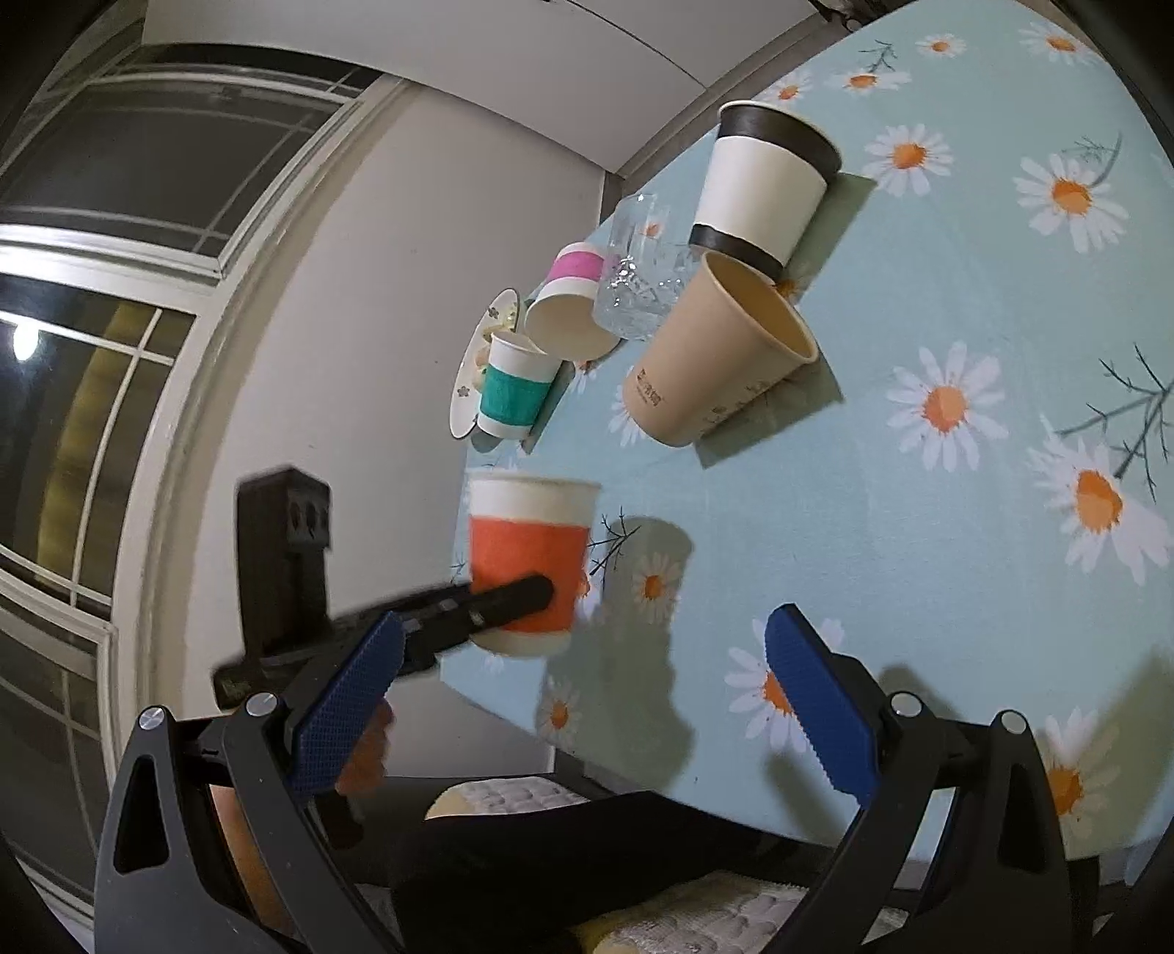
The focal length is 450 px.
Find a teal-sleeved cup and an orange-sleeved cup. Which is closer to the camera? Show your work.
Teal-sleeved cup: pixel (519, 376), depth ≈ 39.3 cm
Orange-sleeved cup: pixel (527, 525), depth ≈ 20.9 cm
Depths: 20.9 < 39.3
Closer: orange-sleeved cup
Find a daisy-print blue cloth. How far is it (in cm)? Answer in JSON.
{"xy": [955, 492], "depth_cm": 12.4}
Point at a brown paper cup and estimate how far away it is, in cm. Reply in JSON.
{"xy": [731, 339], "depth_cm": 17.1}
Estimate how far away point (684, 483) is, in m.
0.25
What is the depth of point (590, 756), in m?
0.26
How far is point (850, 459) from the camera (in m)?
0.17
